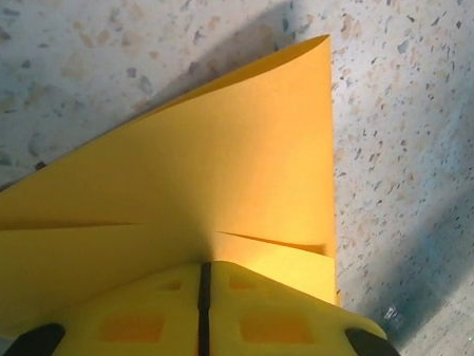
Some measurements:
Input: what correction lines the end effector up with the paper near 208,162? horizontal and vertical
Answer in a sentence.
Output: Lining the jaws up with the paper near 208,162 requires a translation of 1 mm right and 32 mm up.
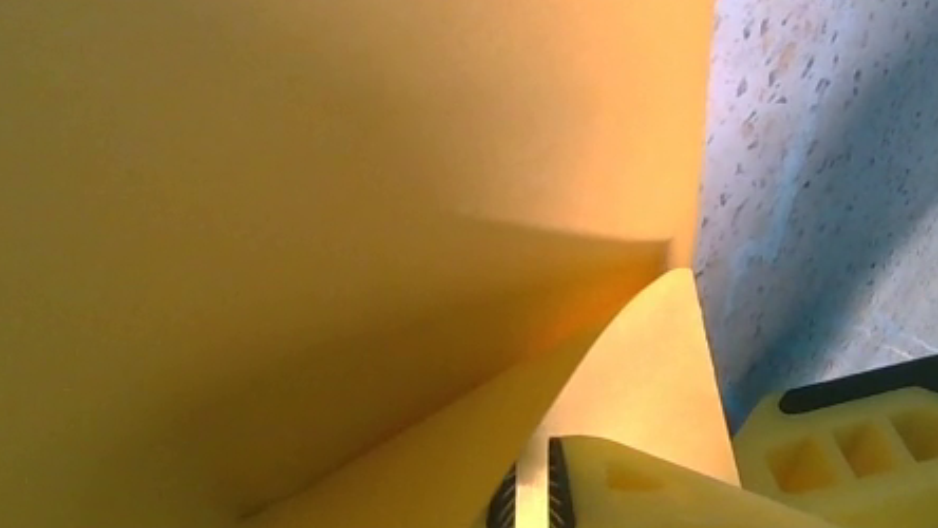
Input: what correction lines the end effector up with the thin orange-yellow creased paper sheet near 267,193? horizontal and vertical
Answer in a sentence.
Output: Lining the jaws up with the thin orange-yellow creased paper sheet near 267,193 requires a translation of 18 mm left and 46 mm up.
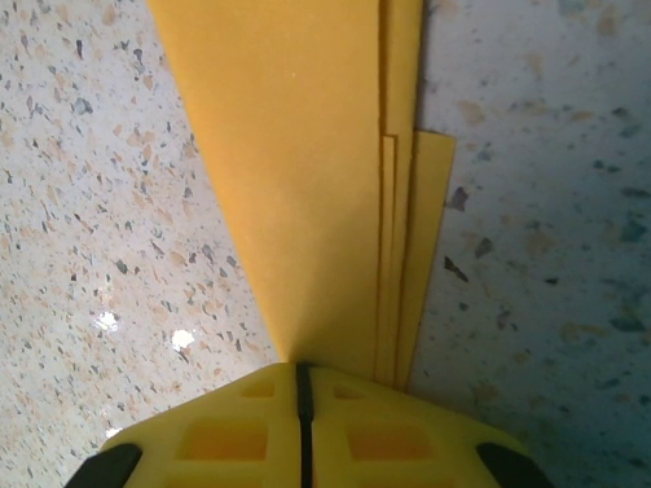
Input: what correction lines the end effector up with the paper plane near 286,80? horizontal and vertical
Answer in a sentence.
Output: Lining the jaws up with the paper plane near 286,80 requires a translation of 3 mm left and 56 mm up.
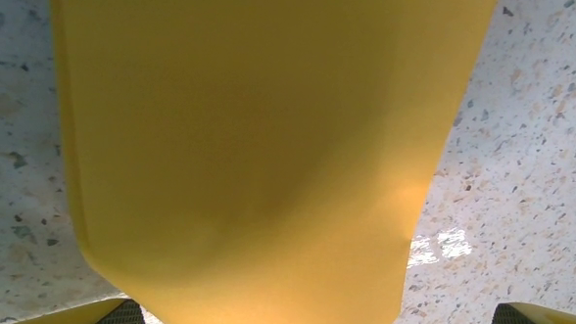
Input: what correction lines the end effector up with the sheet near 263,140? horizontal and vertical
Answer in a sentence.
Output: Lining the jaws up with the sheet near 263,140 requires a translation of 12 mm left and 43 mm up.
